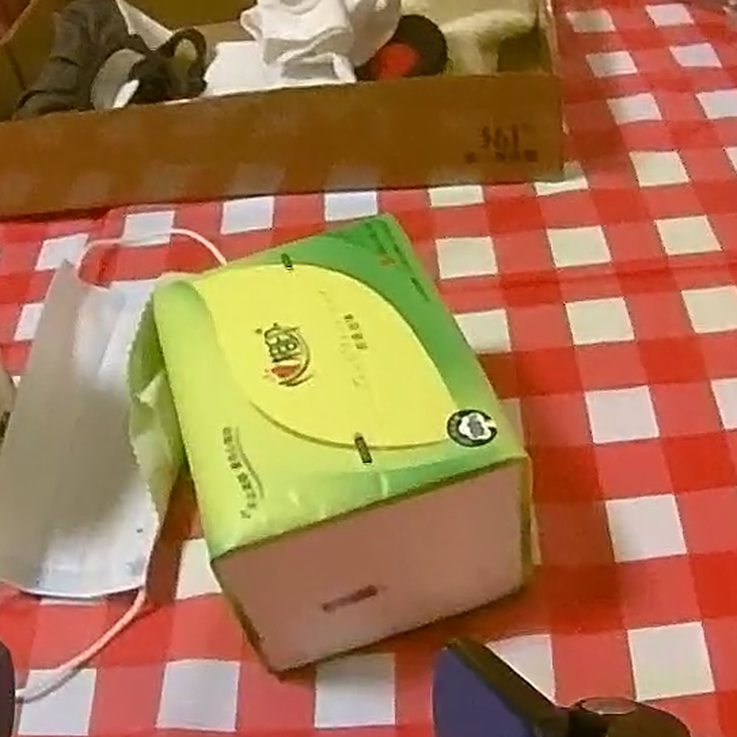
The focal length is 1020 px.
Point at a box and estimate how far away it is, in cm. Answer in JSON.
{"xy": [358, 464], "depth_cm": 29.1}
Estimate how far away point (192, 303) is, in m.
0.36
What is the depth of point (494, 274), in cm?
45.3
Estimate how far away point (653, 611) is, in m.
0.32
